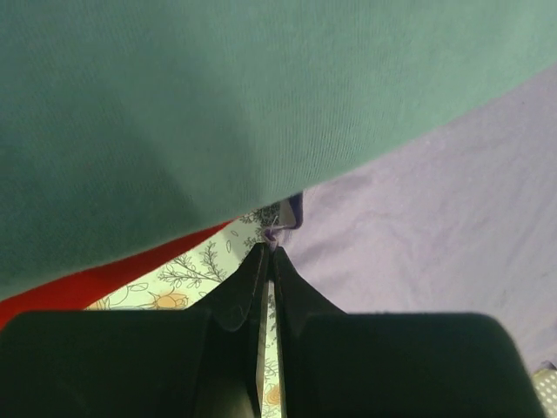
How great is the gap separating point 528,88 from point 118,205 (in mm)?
262

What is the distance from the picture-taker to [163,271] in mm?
196

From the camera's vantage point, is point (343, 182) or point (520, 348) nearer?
point (343, 182)

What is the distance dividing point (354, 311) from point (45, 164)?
0.815ft

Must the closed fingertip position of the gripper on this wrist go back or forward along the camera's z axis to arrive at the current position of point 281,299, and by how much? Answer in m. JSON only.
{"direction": "back", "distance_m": 0.060}

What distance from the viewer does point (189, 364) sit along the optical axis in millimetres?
31

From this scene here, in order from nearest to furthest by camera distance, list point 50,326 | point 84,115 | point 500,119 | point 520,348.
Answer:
point 50,326 < point 84,115 < point 500,119 < point 520,348

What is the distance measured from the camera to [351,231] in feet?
0.773

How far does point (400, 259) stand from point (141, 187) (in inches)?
8.55

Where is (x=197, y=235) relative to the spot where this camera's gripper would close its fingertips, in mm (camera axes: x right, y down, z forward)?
(-31, -8, 1)

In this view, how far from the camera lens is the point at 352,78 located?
13.2 cm

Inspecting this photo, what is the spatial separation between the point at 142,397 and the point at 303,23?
0.123m

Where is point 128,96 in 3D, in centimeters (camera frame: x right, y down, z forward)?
(-4.8, -3.9, 11.4)

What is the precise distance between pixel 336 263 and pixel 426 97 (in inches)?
5.32

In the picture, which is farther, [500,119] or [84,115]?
[500,119]

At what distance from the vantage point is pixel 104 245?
131mm

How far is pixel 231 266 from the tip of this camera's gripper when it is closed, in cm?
6.9

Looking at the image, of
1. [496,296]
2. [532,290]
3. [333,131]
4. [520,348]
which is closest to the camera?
[333,131]

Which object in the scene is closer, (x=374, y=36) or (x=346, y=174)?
(x=374, y=36)

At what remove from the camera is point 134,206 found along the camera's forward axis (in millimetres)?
128

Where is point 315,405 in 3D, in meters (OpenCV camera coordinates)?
(0.004, 0.018, 0.032)

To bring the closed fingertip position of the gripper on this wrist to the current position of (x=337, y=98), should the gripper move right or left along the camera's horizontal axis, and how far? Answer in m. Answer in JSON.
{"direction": "right", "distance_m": 0.027}

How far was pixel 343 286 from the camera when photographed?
0.264m

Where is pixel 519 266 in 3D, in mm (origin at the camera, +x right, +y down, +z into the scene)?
(263, 57, 358)

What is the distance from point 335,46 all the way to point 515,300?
41.8cm

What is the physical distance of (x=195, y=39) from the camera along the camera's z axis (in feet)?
0.369

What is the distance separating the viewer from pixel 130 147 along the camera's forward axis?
12.1 cm
